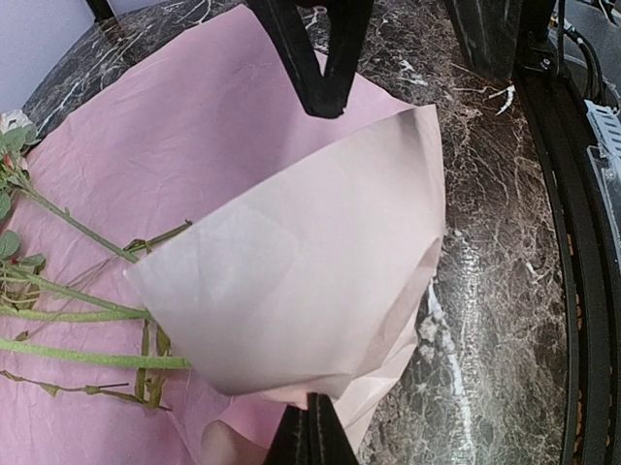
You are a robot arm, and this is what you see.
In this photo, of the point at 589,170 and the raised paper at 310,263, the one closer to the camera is the raised paper at 310,263.
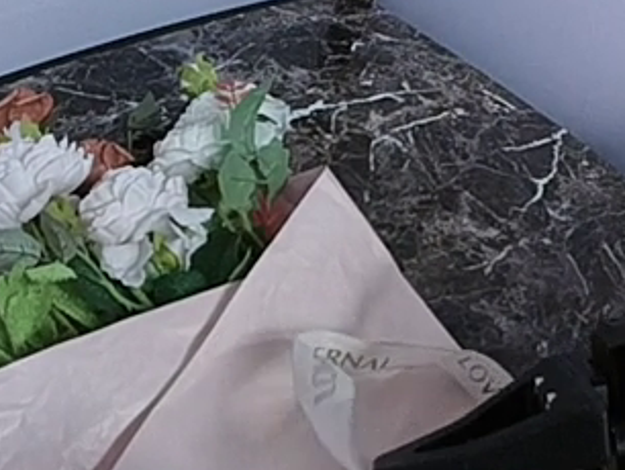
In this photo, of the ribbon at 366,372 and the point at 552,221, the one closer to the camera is the ribbon at 366,372.
